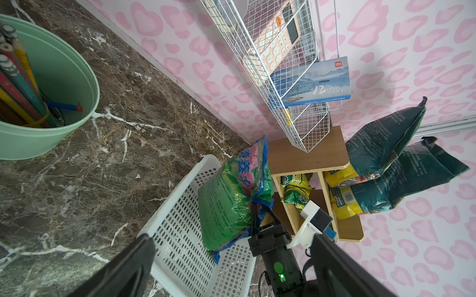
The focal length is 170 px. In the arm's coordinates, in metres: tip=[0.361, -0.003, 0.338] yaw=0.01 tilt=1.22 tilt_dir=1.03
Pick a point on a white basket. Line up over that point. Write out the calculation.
White basket: pixel (186, 270)
Where the gripper would land: (66, 238)
Gap right in the picture ≈ 0.257 m
Gap up in the picture ≈ -0.071 m
Picture right, in the arm's axes = (cos(yaw), sin(yaw)) = (cos(0.01), sin(0.01)) = (1.000, 0.010)
Picture up, in the arm's axes = (-sin(yaw), cos(yaw)) = (-0.010, 1.000)
Move = gap right · picture right + gap up · picture up = 0.257 · (1.000, 0.010) + (-0.071) · (-0.010, 1.000) = (0.258, -0.068) m
New position = tip + move = (0.361, -0.003) + (0.258, -0.068) = (0.619, -0.071) m
Length of the move = √(0.258² + (-0.068)²) = 0.267 m
Lined up already (within 0.02 m)? 0.267 ≥ 0.02, so no
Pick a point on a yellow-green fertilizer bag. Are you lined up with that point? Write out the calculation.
Yellow-green fertilizer bag: pixel (240, 184)
Where the gripper would land: (66, 238)
Gap right in the picture ≈ 0.189 m
Gap up in the picture ≈ 0.090 m
Picture right, in the arm's axes = (cos(yaw), sin(yaw)) = (cos(0.01), sin(0.01)) = (1.000, 0.010)
Picture up, in the arm's axes = (-sin(yaw), cos(yaw)) = (-0.010, 1.000)
Move = gap right · picture right + gap up · picture up = 0.189 · (1.000, 0.010) + 0.090 · (-0.010, 1.000) = (0.188, 0.092) m
New position = tip + move = (0.361, -0.003) + (0.188, 0.092) = (0.549, 0.089) m
Length of the move = √(0.188² + 0.092²) = 0.209 m
Lined up (within 0.02 m)? 0.209 ≥ 0.02, so no
